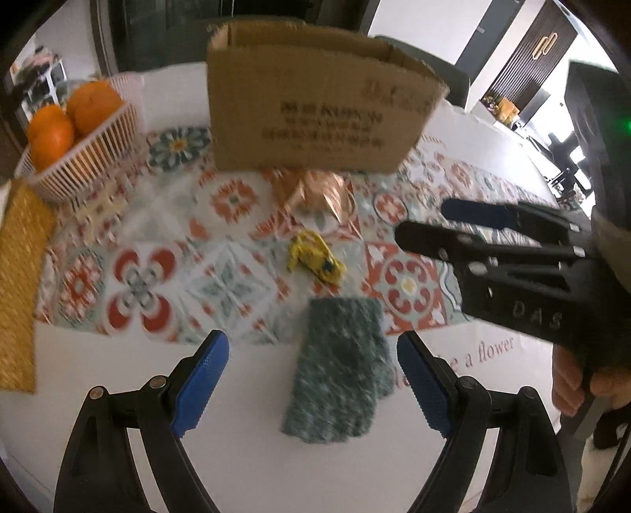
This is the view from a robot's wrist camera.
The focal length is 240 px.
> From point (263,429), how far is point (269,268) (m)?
A string stretched from point (263,429) to point (269,268) would measure 0.150 m.
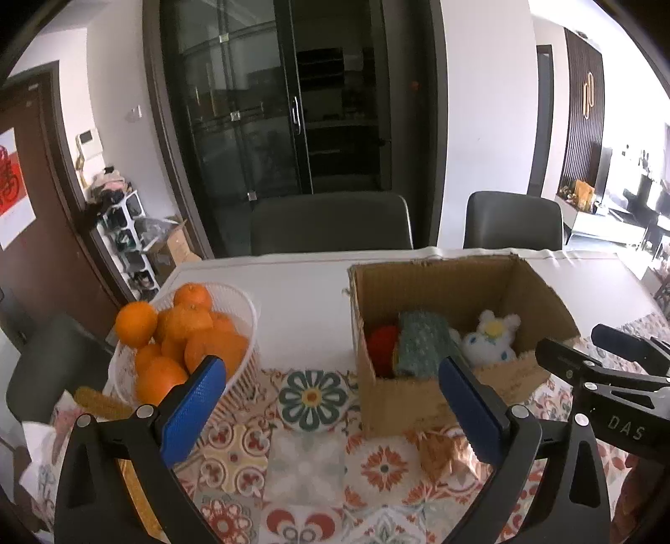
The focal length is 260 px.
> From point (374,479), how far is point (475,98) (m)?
A string stretched from point (374,479) to point (475,98) would measure 1.504 m.
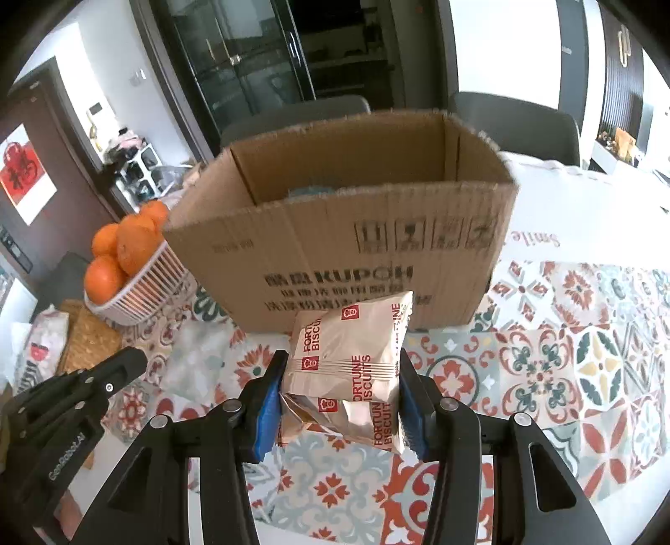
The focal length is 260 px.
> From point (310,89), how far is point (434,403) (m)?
A string stretched from point (310,89) to point (434,403) would measure 1.474 m.
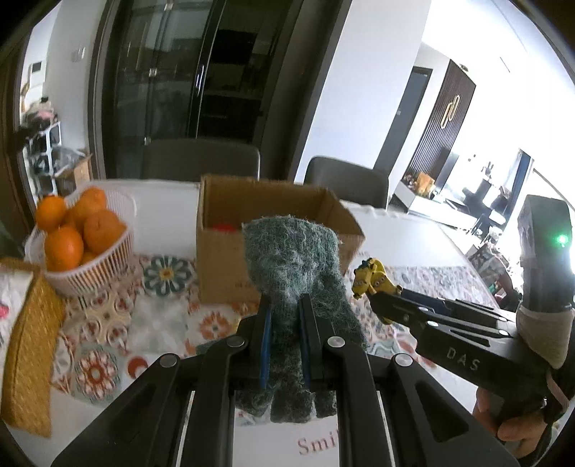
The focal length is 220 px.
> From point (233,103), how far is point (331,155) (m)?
A string stretched from point (233,103) to point (331,155) would measure 2.033 m.
